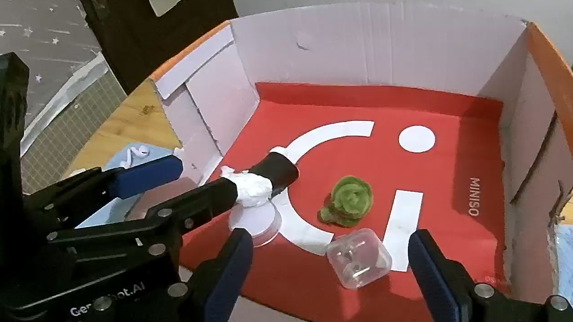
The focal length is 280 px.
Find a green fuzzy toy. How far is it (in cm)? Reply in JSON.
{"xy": [349, 202], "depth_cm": 17.6}
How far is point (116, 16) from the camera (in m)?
0.784
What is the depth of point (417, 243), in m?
0.103
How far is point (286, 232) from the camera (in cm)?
19.9
